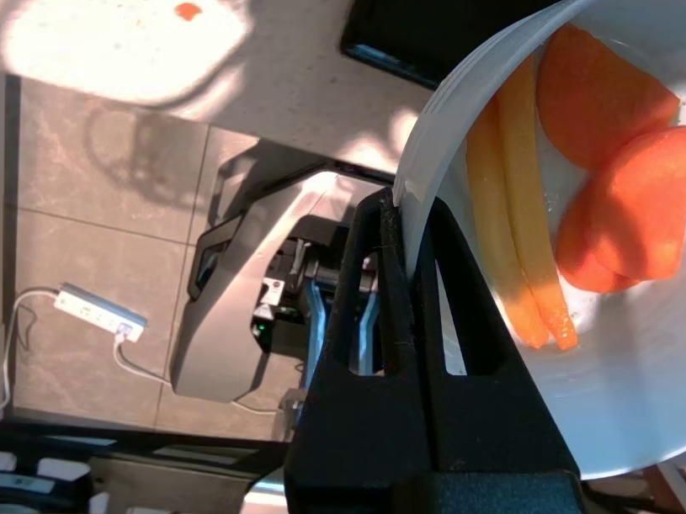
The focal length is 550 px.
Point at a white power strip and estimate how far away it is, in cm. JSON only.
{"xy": [78, 302], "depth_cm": 130.3}
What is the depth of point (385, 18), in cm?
27.3
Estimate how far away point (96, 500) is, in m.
0.397
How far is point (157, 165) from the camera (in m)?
1.173
